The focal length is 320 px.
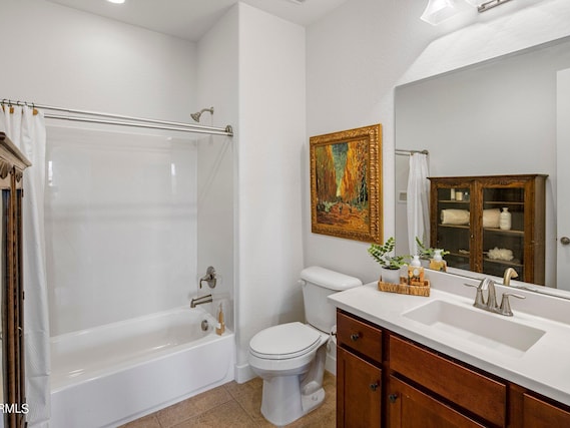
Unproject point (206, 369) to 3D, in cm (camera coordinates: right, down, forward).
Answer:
(-55, 109, 222)

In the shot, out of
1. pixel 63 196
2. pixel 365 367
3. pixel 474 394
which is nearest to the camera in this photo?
pixel 474 394

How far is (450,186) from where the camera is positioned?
1735 millimetres

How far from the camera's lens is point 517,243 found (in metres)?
1.50

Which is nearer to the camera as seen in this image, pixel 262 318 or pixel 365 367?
pixel 365 367

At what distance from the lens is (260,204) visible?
95.4 inches

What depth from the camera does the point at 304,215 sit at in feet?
8.81

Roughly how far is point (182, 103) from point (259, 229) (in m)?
1.41

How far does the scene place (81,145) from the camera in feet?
7.89

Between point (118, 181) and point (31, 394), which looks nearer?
point (31, 394)

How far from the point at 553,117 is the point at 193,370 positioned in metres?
2.44

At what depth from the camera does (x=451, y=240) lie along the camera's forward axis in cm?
175

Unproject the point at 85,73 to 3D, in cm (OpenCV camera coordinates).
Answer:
(-154, -108, 241)

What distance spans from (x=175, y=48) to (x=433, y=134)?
230cm

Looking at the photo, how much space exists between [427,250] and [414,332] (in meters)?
0.70

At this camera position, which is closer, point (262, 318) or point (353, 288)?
point (353, 288)

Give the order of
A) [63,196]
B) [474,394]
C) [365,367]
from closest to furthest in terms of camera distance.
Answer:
[474,394], [365,367], [63,196]

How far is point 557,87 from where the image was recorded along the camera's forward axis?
1.37 meters

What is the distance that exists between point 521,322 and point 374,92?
149 centimetres

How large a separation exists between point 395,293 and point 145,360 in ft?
5.20

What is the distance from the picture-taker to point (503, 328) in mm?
1384

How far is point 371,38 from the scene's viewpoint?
2.07m

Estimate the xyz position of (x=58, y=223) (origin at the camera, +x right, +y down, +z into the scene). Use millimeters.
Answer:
(-1701, 68, 2340)
